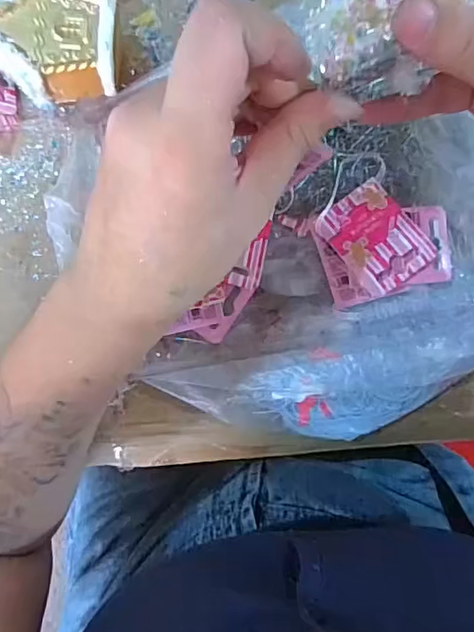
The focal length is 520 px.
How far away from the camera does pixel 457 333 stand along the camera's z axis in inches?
12.35

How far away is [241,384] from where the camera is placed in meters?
0.324

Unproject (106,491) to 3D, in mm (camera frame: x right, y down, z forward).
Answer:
(-123, 163, 489)

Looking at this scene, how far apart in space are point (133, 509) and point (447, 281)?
33.2cm

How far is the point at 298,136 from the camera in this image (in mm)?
199

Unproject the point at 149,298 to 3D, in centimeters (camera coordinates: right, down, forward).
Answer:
(-3.5, -0.7, 20.2)

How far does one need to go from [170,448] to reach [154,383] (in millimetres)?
50

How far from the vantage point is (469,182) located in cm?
31.3

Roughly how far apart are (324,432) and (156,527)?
0.649 ft

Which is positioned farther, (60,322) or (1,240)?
(1,240)

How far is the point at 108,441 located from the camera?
338mm

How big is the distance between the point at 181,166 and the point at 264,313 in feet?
0.561

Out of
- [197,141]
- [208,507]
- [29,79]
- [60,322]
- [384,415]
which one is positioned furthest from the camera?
[208,507]

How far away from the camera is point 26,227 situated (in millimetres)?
333

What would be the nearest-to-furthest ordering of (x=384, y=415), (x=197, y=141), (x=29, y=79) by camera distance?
(x=197, y=141) < (x=29, y=79) < (x=384, y=415)

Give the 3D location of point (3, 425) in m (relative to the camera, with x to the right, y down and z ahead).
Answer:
(-0.114, 0.053, 0.249)

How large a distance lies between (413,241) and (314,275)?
2.38 inches

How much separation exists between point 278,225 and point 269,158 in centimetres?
12.9

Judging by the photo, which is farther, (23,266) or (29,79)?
(23,266)

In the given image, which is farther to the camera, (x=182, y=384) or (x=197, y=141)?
(x=182, y=384)

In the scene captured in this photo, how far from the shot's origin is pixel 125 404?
1.102ft

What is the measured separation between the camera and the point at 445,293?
32.0cm

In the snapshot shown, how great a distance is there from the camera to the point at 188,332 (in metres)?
0.321
